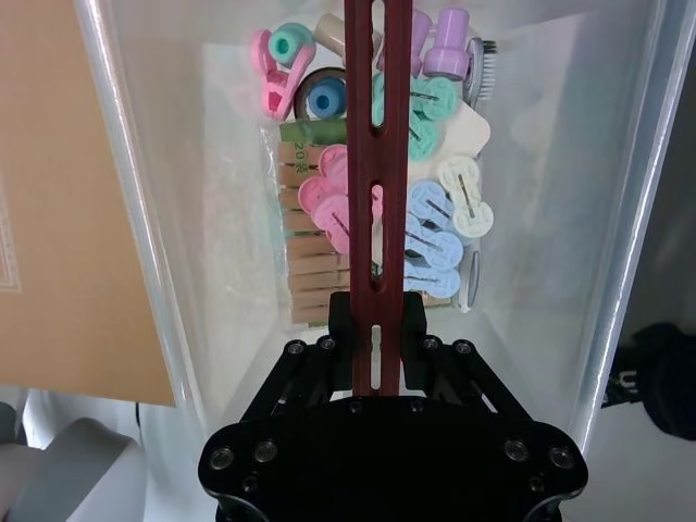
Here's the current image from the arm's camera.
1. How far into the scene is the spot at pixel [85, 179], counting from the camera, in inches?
17.5 inches
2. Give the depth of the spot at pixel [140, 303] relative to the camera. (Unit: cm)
48.9 centimetres
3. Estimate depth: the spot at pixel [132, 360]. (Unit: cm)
51.4 centimetres
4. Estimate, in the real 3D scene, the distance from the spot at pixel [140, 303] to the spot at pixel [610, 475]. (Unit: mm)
1253 millimetres
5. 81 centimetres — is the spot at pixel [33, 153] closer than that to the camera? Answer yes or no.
yes
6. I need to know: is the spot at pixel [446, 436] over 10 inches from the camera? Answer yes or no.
no
